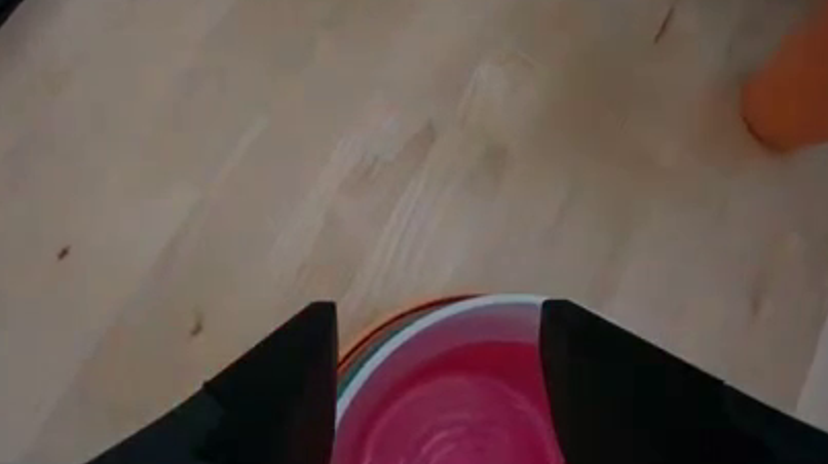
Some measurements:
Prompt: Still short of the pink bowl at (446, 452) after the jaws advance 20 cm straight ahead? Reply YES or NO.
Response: NO

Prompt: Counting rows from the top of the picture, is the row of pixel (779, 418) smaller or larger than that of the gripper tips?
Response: larger

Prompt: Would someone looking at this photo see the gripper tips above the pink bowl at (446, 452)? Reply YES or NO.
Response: YES

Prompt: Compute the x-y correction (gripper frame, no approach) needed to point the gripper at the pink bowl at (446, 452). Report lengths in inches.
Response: 0.8 in to the right, 5.2 in down

